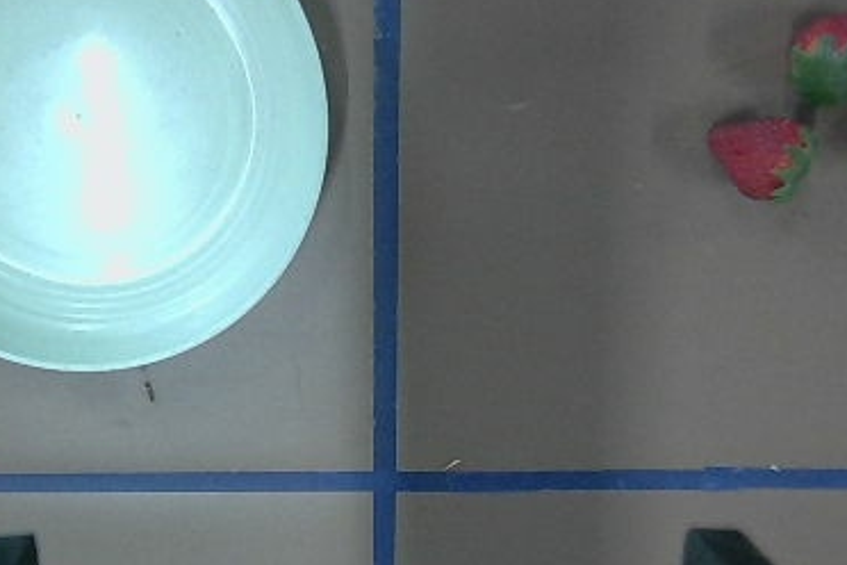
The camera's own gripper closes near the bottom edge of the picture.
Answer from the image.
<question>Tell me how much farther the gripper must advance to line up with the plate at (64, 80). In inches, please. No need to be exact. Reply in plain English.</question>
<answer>The remaining forward travel before the fingers are even with the plate at (64, 80) is 11 in.</answer>
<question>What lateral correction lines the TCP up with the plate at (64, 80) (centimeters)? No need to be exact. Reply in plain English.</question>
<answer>Measured left/right from the fingertips, the plate at (64, 80) sits 10 cm left.</answer>
